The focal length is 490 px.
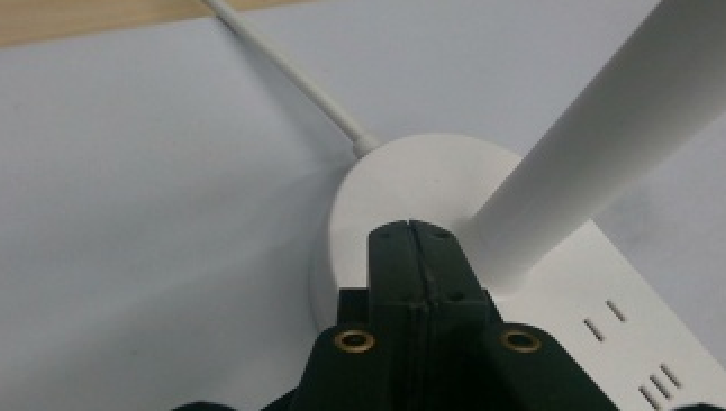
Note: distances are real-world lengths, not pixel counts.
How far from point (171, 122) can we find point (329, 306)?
96mm

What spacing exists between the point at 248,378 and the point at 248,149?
8.6 centimetres

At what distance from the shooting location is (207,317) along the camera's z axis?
0.481 ft

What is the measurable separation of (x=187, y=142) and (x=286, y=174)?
1.48 inches

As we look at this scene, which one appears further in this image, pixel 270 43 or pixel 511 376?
pixel 270 43

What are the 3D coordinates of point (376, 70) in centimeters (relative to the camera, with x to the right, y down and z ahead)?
(0.6, -6.3, 23.1)

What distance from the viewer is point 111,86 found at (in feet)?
0.60

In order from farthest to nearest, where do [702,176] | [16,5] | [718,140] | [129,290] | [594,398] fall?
[718,140] > [702,176] > [16,5] > [129,290] > [594,398]

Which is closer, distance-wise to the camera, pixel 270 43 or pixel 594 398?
pixel 594 398

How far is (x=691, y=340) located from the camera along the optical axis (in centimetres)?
15.5

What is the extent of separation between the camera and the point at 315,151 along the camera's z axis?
194 mm

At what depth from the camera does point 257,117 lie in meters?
0.20

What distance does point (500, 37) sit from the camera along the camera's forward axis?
0.28m

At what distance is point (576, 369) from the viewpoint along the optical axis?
0.06 meters

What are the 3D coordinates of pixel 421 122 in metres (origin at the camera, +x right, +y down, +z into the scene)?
(0.026, -0.037, 0.220)

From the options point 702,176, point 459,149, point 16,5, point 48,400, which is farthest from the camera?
point 702,176

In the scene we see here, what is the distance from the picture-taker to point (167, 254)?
0.505ft

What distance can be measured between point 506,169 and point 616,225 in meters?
0.08

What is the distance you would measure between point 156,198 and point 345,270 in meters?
0.07

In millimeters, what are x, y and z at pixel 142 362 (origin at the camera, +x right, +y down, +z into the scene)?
(-63, 45, 135)

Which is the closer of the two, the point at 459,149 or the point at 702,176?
the point at 459,149

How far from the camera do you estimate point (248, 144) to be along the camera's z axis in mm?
186

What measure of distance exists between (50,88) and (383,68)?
0.14 meters
